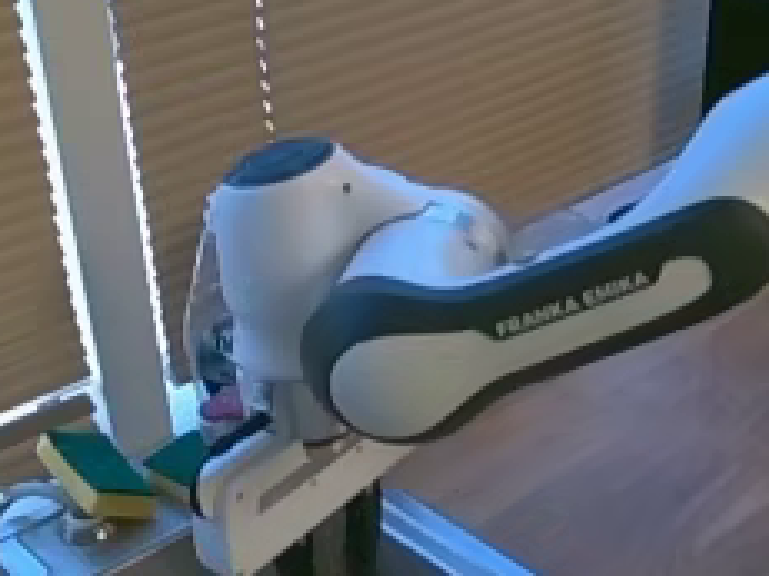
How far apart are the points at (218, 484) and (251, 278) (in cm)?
13.4
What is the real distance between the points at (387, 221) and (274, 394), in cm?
13.3
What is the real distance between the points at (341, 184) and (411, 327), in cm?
12.4
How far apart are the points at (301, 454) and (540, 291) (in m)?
0.25
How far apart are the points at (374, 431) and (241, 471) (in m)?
0.14
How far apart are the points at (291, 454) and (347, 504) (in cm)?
10.3
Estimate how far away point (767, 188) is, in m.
0.67
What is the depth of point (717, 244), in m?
0.67
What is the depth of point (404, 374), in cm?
69.5
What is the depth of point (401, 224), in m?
0.78
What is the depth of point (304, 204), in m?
0.76
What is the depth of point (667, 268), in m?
0.67
